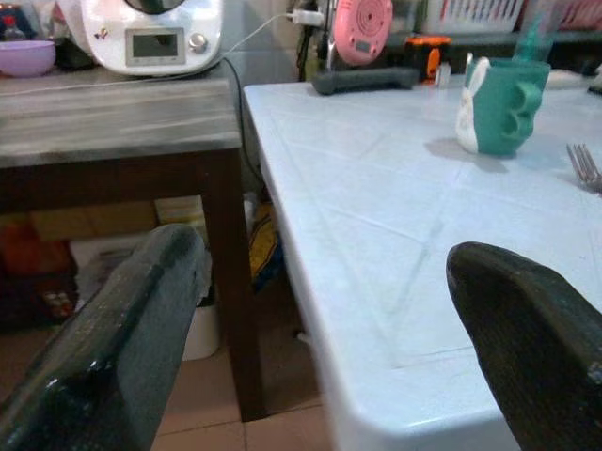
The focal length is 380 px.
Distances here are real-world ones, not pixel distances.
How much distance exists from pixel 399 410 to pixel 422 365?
0.030 meters

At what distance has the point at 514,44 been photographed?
835 mm

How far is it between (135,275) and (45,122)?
2.005 ft

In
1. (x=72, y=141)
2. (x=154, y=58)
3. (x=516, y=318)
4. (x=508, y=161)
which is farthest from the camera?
(x=154, y=58)

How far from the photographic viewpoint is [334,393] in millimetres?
179

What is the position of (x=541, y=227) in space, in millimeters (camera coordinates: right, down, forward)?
(186, 2, 296)

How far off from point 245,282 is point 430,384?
0.517m

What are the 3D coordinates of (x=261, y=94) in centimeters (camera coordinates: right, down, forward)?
(-7.9, -24.3, 70.7)

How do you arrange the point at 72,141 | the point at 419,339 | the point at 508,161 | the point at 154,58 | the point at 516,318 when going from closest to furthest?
the point at 516,318
the point at 419,339
the point at 508,161
the point at 72,141
the point at 154,58

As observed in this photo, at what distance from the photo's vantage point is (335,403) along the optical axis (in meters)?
0.177

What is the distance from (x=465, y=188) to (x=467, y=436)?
0.246 m

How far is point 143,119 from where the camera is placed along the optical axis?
21.80 inches

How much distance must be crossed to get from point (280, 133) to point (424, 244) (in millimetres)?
287

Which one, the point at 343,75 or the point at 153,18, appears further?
the point at 153,18

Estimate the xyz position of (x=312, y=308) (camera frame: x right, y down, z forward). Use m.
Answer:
(0.005, 0.049, 0.223)

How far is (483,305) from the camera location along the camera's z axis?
8.5 centimetres

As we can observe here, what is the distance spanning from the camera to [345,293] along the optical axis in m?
0.229

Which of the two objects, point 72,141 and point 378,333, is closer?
point 378,333

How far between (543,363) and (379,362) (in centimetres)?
12.6

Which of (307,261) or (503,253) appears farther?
(307,261)

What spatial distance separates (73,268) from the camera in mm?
1086

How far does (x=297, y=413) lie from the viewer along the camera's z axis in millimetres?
899

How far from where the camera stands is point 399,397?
167 mm
